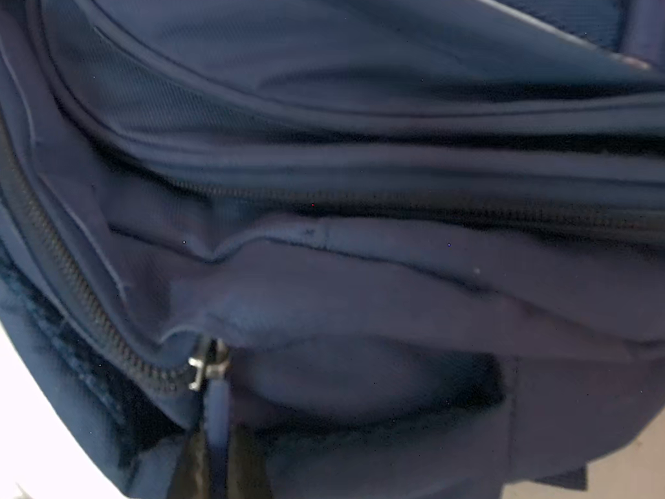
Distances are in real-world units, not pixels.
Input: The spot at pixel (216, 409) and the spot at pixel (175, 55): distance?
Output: Looks like 83 mm.
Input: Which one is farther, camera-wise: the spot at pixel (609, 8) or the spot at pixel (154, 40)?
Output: It would be the spot at pixel (609, 8).
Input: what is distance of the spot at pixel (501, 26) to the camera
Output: The camera is 117 mm from the spot at pixel (501, 26).
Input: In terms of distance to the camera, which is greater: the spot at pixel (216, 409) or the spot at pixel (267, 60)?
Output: The spot at pixel (267, 60), it's more distant.
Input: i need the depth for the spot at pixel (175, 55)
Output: Close to 107 mm.
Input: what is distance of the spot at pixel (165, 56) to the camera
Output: Its depth is about 107 mm.
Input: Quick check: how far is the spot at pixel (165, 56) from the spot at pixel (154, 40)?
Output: roughly 5 mm
